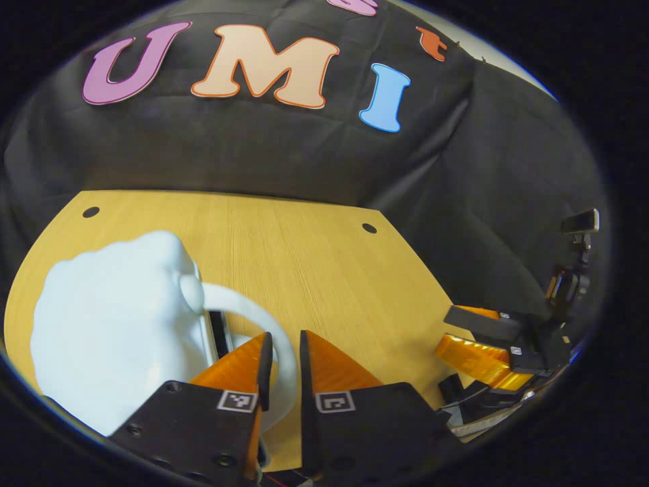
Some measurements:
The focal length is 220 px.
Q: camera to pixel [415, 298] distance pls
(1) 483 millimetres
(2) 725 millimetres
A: (1)
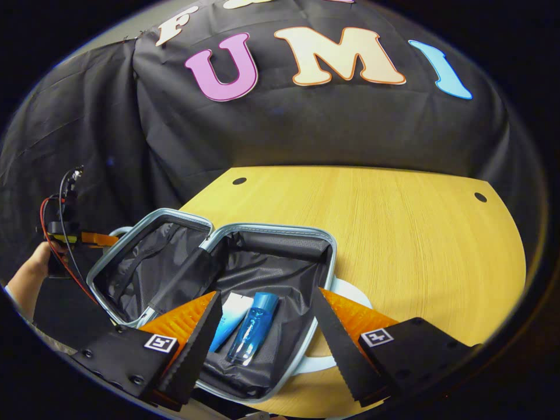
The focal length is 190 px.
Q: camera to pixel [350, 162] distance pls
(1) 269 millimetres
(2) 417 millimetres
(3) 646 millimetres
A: (3)
